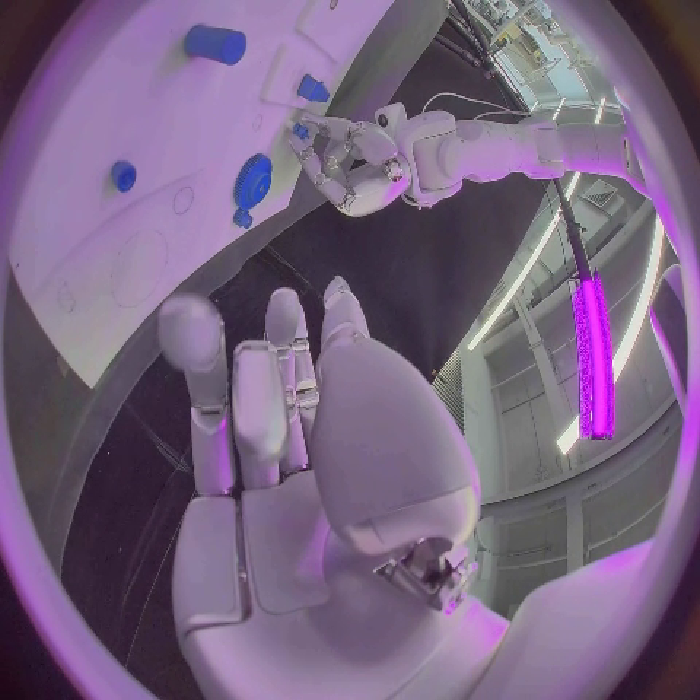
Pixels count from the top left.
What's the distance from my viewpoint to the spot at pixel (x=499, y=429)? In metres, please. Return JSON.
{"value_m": 2.047}
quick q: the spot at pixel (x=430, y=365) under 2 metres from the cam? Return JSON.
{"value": true}
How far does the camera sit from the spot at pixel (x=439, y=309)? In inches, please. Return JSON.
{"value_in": 41.4}
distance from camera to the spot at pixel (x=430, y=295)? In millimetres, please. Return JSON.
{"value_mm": 1018}
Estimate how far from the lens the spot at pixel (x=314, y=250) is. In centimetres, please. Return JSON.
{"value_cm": 95.8}
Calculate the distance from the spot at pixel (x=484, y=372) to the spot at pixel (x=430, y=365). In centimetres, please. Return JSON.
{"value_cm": 177.8}
